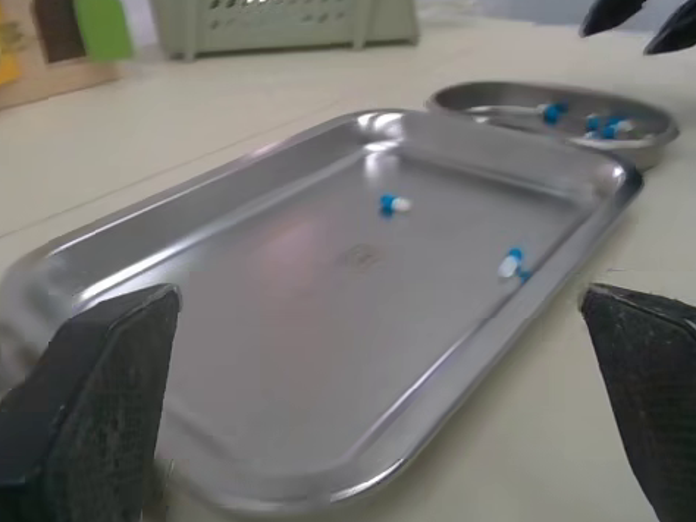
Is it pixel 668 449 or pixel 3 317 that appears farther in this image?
pixel 3 317

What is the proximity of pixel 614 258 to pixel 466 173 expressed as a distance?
0.120 m

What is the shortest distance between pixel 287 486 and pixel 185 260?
6.71 inches

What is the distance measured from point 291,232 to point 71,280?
0.374ft

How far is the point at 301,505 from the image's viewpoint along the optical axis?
0.477 feet

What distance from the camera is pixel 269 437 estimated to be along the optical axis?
19.3 centimetres

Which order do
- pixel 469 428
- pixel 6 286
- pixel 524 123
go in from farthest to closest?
pixel 524 123, pixel 6 286, pixel 469 428

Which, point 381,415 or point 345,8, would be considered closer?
point 381,415

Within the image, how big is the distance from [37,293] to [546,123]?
0.370m

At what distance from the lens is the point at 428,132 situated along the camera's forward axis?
400 millimetres

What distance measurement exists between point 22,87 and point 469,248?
474mm

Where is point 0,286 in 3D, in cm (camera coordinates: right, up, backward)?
(-14.6, -1.1, -23.7)

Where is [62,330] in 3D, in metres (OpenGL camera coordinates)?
(-0.038, -0.009, -0.075)

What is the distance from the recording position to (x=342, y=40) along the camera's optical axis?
0.670 m

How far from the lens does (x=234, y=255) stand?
29.8 cm

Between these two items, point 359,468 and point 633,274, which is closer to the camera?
point 359,468

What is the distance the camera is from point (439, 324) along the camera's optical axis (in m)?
0.244

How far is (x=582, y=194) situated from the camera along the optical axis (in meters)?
0.337

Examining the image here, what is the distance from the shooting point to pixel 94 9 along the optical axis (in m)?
0.543

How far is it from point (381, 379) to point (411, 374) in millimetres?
12

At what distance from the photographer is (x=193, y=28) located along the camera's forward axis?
0.636m

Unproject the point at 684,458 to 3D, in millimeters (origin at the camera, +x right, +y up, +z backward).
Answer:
(43, -25, -75)

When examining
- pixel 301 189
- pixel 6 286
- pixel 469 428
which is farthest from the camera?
pixel 301 189
